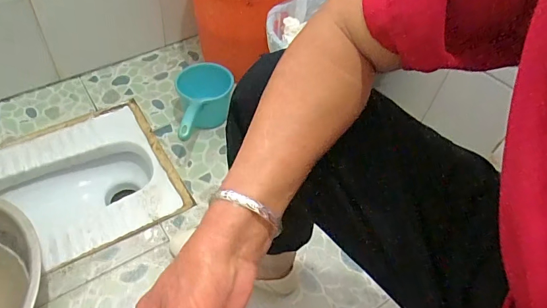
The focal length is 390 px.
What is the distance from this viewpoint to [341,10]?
307mm

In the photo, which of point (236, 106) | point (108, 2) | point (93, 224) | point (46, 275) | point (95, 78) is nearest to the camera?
point (236, 106)

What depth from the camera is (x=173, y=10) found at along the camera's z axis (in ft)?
4.41

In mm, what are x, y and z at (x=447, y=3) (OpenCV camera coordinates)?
(103, -91, 251)

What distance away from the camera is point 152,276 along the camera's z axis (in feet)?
2.28

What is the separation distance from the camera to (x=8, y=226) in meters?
0.66

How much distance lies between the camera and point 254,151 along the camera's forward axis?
0.29 m

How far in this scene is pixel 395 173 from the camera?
0.43 metres

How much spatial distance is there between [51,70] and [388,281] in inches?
38.86

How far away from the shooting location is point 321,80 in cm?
30.5

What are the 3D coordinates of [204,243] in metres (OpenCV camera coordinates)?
(-0.048, 0.061, 0.261)

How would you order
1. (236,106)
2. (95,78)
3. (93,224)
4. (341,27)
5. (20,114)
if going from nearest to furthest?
(341,27) → (236,106) → (93,224) → (20,114) → (95,78)

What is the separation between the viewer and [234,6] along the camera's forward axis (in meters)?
0.82

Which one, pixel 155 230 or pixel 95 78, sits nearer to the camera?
pixel 155 230

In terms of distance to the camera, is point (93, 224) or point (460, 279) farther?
point (93, 224)

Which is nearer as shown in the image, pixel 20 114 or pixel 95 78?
pixel 20 114

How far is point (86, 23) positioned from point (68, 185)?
2.608 ft

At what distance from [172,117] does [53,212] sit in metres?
0.38

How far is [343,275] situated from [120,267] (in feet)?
1.36

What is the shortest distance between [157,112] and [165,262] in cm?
41.4

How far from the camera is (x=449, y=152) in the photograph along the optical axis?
0.43m

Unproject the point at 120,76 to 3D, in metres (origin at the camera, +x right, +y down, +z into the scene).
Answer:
(-0.445, -0.227, 1.064)

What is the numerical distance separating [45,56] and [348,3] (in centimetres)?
95.1
